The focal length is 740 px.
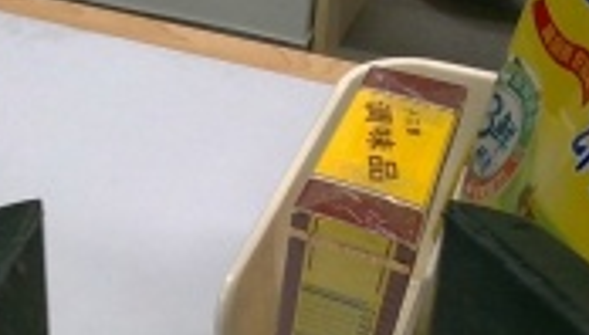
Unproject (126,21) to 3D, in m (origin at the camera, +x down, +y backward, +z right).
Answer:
(-0.099, -0.492, -0.114)

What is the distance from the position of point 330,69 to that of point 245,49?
0.055 metres

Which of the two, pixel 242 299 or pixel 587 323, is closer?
pixel 587 323

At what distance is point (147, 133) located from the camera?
1.193ft

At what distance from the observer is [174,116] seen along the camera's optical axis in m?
0.377

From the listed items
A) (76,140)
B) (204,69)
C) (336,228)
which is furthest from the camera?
(204,69)

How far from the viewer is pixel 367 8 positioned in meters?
1.808

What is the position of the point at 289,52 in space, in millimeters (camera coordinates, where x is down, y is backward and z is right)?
(-72, -472, -5)

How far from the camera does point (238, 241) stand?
0.309 m

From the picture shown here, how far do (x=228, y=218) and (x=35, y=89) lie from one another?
147 mm

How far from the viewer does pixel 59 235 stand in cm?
30.4

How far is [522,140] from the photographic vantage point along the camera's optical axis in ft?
0.656

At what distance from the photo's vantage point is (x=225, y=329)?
171 mm

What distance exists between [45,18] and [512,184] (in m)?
0.374

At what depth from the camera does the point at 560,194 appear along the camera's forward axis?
6.90 inches

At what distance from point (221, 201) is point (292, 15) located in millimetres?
1217

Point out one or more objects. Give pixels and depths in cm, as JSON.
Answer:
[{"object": "upright box", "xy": [350, 292], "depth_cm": 14.7}]
